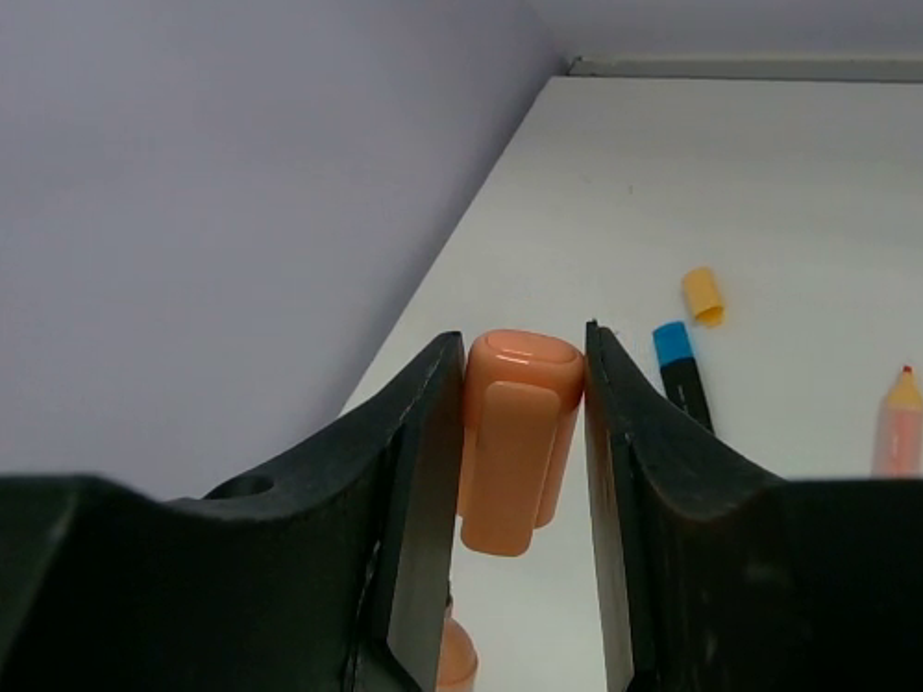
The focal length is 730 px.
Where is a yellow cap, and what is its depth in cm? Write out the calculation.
Position in the image: (701, 295)
Endpoints: (693, 268), (713, 326)
Apparent span = √((713 − 693)² + (326 − 268)²) = 61 px
Actual span ≈ 4.6 cm
Distance from the camera = focal length × actual span / apparent span = 730 × 4.6 / 61 = 55.0 cm
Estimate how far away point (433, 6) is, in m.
0.711
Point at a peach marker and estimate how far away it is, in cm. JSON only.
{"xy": [899, 424], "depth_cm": 42.3}
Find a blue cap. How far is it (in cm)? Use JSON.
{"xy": [672, 339], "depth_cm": 52.9}
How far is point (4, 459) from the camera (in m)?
0.508
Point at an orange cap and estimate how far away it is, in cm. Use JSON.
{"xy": [516, 437], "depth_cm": 14.0}
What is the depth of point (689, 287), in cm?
55.0
